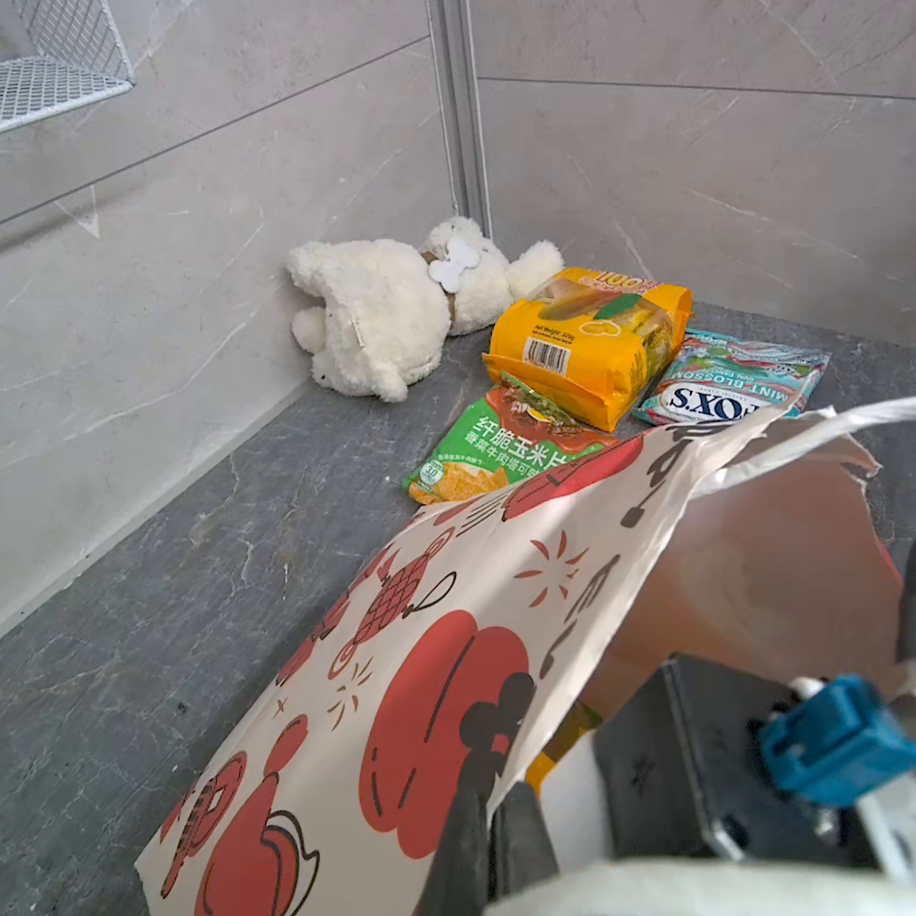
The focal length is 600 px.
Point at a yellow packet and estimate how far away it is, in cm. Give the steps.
Position in the image: (593, 335)
Opposite edges: (521, 301), (663, 368)
Size in pixels = sqrt((663 - 521)^2 + (368 - 301)^2) = 157 px
Real size ≈ 14.3 cm
Distance = focal length * real size / size in pixels = 600 * 14.3 / 157 = 54.6 cm
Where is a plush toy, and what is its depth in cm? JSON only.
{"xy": [403, 295], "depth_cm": 56.3}
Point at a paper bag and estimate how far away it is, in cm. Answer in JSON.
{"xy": [504, 617], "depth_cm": 16.2}
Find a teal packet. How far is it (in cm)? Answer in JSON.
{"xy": [729, 376], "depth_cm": 51.7}
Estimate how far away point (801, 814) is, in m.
0.085
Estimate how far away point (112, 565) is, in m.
0.489
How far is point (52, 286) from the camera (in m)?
0.442
